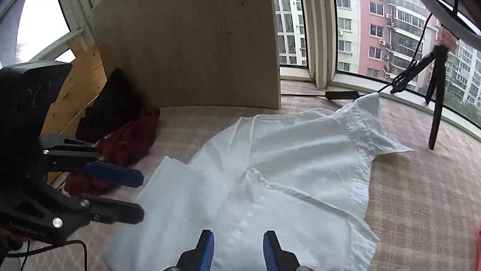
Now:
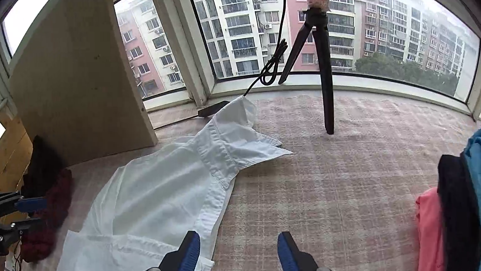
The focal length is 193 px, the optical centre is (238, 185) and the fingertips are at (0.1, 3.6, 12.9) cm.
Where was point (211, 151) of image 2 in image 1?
[357, 130]
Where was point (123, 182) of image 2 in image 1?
[254, 131]
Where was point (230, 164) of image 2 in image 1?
[371, 147]
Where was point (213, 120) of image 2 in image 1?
[355, 104]
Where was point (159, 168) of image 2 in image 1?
[298, 128]
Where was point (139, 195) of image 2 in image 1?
[278, 148]
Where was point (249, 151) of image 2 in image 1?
[386, 140]
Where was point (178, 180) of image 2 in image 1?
[327, 145]
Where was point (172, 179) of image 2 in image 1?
[321, 143]
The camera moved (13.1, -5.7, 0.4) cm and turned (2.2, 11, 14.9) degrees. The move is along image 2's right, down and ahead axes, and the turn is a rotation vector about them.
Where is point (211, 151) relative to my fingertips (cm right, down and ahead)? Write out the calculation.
In image 1: (357, 130)
Lens distortion: too large to triangulate
Estimated depth ≈ 26.1 cm
Right of the camera = (x - centre x) × depth / focal length = (211 - 238) × 26.1 / 193 = -3.7 cm
Down from the camera = (y - centre y) × depth / focal length = (151 - 185) × 26.1 / 193 = -4.6 cm
From the fingertips = (right, down, depth) - fingertips = (-3.7, -4.6, 26.1) - (0.1, 3.6, 12.9) = (-3.8, -8.2, 13.2) cm
Is that point where the fingertips would close? no
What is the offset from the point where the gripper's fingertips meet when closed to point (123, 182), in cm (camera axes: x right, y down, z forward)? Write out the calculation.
In image 1: (254, 131)
Lens distortion: too large to triangulate
Estimated depth ≈ 26.9 cm
Right of the camera ≈ -18.4 cm
Down from the camera ≈ -0.6 cm
From the fingertips = (right, down, depth) - fingertips = (-18.4, -0.6, 26.9) - (0.1, 3.6, 12.9) = (-18.5, -4.2, 14.0) cm
Is that point where the fingertips would close? no
